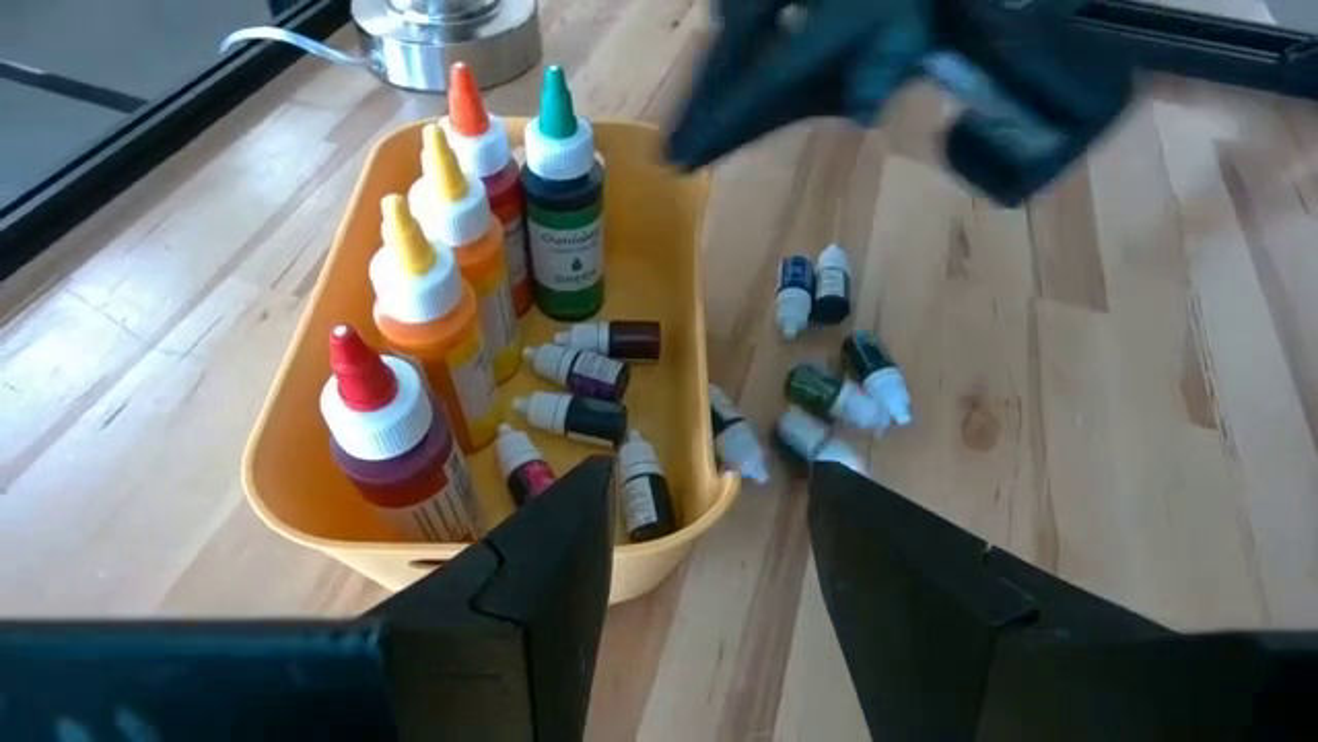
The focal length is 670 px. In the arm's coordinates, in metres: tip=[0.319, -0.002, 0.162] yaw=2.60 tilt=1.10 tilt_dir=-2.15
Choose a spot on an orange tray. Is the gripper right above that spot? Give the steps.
Orange tray: at (309, 485)
Where the gripper would land: below the image
Offset right in the image ≈ -0.112 m
Offset up in the image ≈ 0.052 m
Image right, in the arm's axes = (cos(yaw), sin(yaw)) = (cos(2.60), sin(2.60)) = (-0.857, 0.516)
Image up, in the arm's axes = (-sin(yaw), cos(yaw)) = (-0.516, -0.857)
Move = offset right * image right + offset up * image up = -0.112 * (-0.857, 0.516) + 0.052 * (-0.516, -0.857) = (0.069, -0.102) m
New position = tip + move = (0.319, -0.002) + (0.069, -0.102) = (0.388, -0.104) m
Distance to move = sqrt(0.069^2 + (-0.102)^2) = 0.123 m
Lined up (within 0.02 m)? 0.123 >= 0.02, so no
